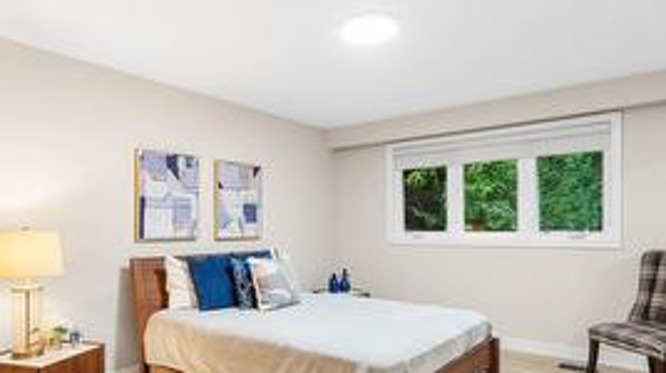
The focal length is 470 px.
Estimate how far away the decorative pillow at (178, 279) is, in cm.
355.5
